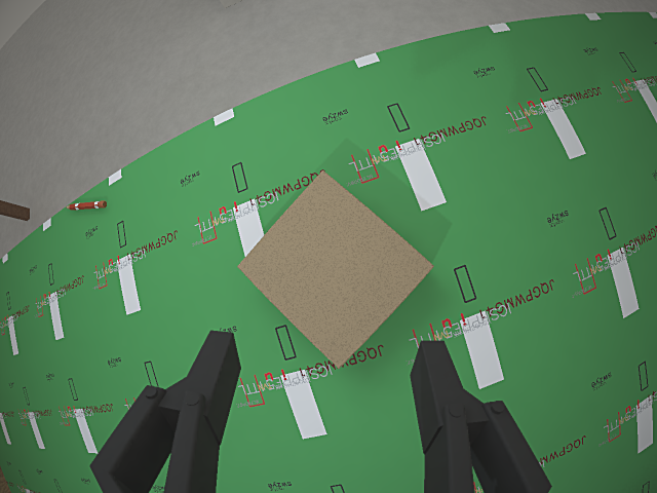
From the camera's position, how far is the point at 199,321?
1.146 feet

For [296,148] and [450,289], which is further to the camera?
[296,148]

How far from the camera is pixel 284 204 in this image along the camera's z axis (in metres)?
0.348

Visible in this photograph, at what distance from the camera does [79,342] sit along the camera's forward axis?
384 mm

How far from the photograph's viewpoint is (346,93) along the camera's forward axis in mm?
353

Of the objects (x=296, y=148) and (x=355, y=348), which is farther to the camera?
(x=296, y=148)

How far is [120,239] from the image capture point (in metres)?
0.387

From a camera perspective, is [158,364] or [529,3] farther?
[529,3]

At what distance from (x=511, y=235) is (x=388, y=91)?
0.203 meters

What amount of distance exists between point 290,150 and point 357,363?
0.766 ft

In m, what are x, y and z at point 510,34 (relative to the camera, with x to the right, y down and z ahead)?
(0.233, -0.271, 0.326)

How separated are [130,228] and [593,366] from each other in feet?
1.881

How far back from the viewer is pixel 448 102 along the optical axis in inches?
12.98

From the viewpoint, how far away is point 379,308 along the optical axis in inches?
10.75

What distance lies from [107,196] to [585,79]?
2.177 ft

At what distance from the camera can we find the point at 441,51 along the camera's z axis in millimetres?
339

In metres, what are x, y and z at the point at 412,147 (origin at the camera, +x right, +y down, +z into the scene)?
(0.087, -0.103, 0.331)
